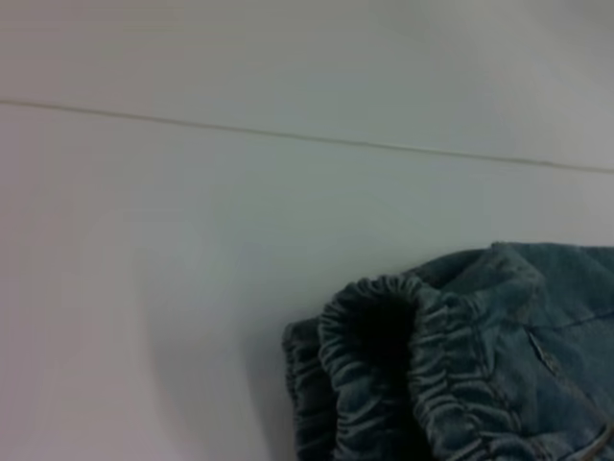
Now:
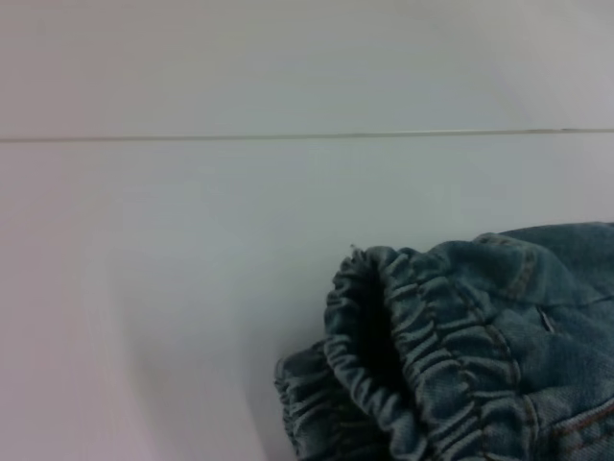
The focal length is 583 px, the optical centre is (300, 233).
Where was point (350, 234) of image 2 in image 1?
[342, 236]
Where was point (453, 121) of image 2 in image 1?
[443, 143]
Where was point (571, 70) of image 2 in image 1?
[553, 109]
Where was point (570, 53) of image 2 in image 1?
[553, 93]
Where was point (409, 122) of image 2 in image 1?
[403, 139]
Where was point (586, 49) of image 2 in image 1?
[568, 91]
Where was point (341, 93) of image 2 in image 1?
[343, 105]
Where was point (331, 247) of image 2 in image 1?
[327, 244]
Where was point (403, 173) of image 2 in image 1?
[395, 185]
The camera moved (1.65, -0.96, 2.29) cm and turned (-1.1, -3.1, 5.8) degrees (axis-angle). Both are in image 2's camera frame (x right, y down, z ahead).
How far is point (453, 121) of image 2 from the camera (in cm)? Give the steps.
Same point in image 1: (443, 143)
Lens distortion: small
With the camera's turn undone = (443, 143) rotated by (1.1, 3.1, -5.8) degrees = (467, 114)
Disparity in x = 467 - 453 = 14 px
Pixels from centre = 467 - 300 = 167 px
Depth = (focal length · move right - pixels from centre · move ahead) / disparity = (583 · 1.65 - 167 · 2.29) / 14 = (961.95 - 382.43) / 14 = 579.52 / 14 = 41.4 cm
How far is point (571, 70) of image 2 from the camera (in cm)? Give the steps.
Same point in image 1: (553, 109)
Lens distortion: small
With the camera's turn undone = (553, 109) rotated by (1.1, 3.1, -5.8) degrees = (578, 67)
Disparity in x = 578 - 571 = 7 px, too small to triangulate
Estimated depth ≈ 50.8 cm
